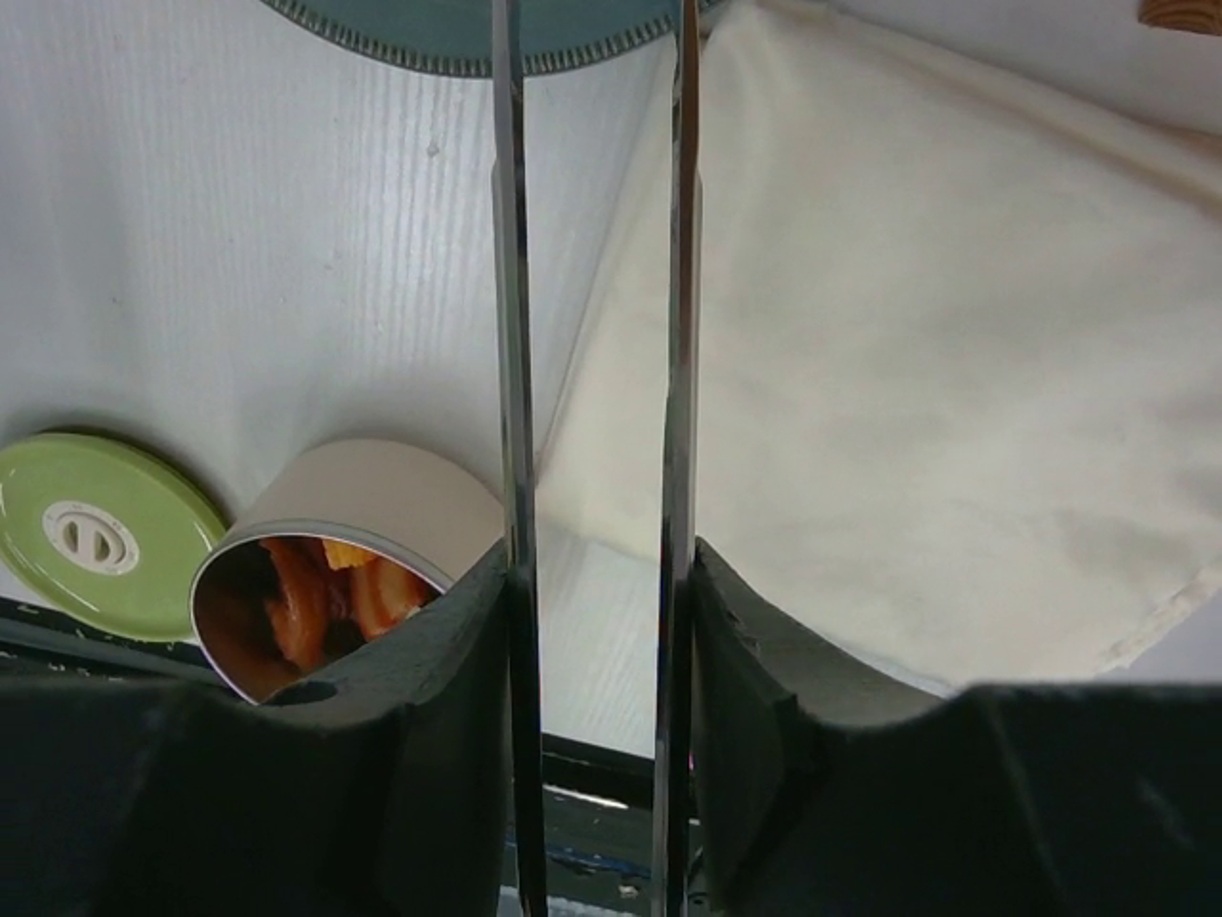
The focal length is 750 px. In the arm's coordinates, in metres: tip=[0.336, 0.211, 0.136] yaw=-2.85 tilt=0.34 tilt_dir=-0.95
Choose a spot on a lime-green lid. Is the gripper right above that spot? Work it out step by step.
Lime-green lid: at (107, 533)
Where the gripper would land: (641, 334)
Offset right in the image ≈ -0.233 m
Offset up in the image ≈ -0.109 m
Image right, in the arm's axes = (cos(yaw), sin(yaw)) = (cos(-2.85), sin(-2.85)) = (-0.958, -0.287)
Image up, in the arm's axes = (-sin(yaw), cos(yaw)) = (0.287, -0.958)
Move = offset right · image right + offset up · image up = -0.233 · (-0.958, -0.287) + (-0.109) · (0.287, -0.958) = (0.192, 0.171) m
New position = tip + move = (0.336, 0.211) + (0.192, 0.171) = (0.528, 0.382) m
Length of the move = √(0.192² + 0.171²) = 0.257 m
Lined up (within 0.02 m)? 0.257 ≥ 0.02, so no
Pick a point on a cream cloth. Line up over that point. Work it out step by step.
Cream cloth: at (961, 362)
Where the gripper would land: (641, 334)
Offset right in the image ≈ 0.100 m
Offset up in the image ≈ -0.003 m
Image right, in the arm's axes = (cos(yaw), sin(yaw)) = (cos(-2.85), sin(-2.85)) = (-0.958, -0.287)
Image up, in the arm's axes = (-sin(yaw), cos(yaw)) = (0.287, -0.958)
Move = offset right · image right + offset up · image up = 0.100 · (-0.958, -0.287) + (-0.003) · (0.287, -0.958) = (-0.097, -0.026) m
New position = tip + move = (0.336, 0.211) + (-0.097, -0.026) = (0.239, 0.185) m
Length of the move = √((-0.097)² + (-0.026)²) = 0.100 m
Lined up to begin with (within 0.02 m)? 0.100 ≥ 0.02, so no
